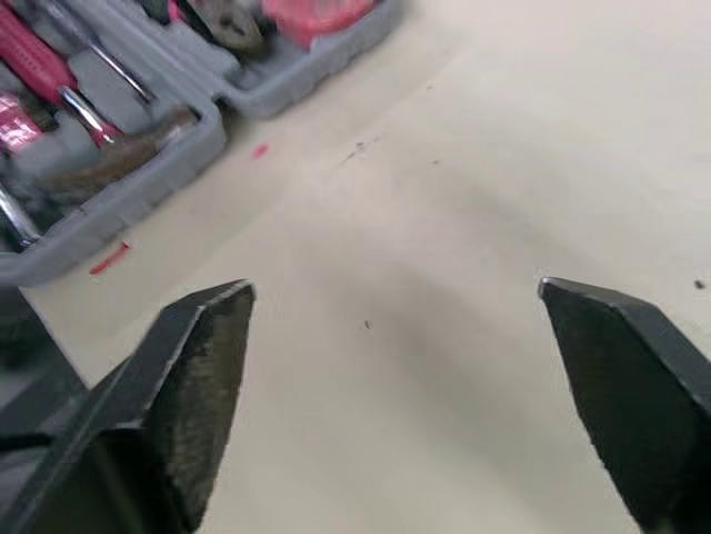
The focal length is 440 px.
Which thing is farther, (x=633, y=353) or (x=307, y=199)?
(x=307, y=199)

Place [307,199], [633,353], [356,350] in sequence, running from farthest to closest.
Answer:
[307,199], [356,350], [633,353]

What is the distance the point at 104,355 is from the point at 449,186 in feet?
0.526

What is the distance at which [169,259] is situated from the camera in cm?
19.0

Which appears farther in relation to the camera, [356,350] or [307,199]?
[307,199]

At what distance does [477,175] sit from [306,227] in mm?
79

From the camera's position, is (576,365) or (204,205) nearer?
(576,365)

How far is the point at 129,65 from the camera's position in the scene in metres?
0.226

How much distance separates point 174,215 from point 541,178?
16.5 centimetres

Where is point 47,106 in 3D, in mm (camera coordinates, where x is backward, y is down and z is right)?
(-231, -87, -167)

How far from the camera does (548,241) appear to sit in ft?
0.564

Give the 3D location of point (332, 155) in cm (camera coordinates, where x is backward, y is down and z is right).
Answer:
(-20.4, -5.3, -1.1)

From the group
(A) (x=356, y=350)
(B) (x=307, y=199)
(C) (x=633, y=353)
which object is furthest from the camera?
(B) (x=307, y=199)

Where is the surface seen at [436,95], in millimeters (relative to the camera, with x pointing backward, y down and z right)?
(-212, -85, 39)

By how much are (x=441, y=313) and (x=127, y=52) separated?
0.700 feet

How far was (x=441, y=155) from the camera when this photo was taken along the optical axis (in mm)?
198

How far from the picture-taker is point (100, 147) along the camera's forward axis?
0.677 ft

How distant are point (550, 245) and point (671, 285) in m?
0.044

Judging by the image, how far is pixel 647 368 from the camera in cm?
6.3

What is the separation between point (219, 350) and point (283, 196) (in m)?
0.132

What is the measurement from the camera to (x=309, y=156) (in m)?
0.205

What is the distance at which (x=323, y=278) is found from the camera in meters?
0.178

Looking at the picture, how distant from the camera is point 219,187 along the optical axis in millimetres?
203
